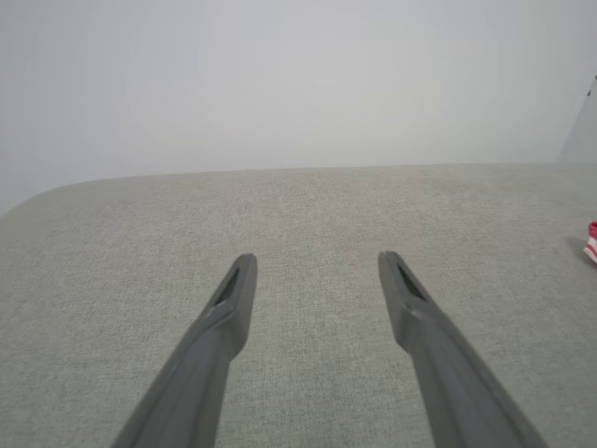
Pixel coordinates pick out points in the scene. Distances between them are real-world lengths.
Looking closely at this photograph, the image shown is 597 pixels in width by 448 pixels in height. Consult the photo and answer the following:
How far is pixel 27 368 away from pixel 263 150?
1.533 ft

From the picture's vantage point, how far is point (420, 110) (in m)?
0.588

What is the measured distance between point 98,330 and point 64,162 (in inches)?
18.59

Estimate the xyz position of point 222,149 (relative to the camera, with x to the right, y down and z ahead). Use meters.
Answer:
(-0.143, -0.142, 0.586)

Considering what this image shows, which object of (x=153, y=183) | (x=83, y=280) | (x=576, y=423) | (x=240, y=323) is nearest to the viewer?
(x=240, y=323)

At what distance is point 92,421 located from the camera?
0.598 ft

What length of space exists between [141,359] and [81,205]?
10.78 inches

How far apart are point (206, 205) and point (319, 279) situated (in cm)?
17.9

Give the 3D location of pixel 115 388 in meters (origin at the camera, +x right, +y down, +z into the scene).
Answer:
(-0.113, 0.102, 0.197)

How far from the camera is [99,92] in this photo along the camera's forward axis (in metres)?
0.511

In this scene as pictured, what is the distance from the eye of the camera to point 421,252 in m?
0.276

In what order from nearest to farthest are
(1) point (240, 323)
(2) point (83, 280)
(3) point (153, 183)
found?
(1) point (240, 323) → (2) point (83, 280) → (3) point (153, 183)

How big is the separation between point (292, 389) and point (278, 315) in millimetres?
54

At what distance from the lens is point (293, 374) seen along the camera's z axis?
197 mm

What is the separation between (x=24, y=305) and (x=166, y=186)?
207 mm

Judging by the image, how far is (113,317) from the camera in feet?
0.791

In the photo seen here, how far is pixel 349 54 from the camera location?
1.691 ft

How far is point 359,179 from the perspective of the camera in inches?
16.33

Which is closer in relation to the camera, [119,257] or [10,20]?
[119,257]

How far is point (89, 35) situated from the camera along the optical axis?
1.522ft

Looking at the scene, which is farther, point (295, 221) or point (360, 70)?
point (360, 70)

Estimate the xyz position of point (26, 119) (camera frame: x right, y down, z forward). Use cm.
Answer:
(-45.5, -17.5, 52.0)
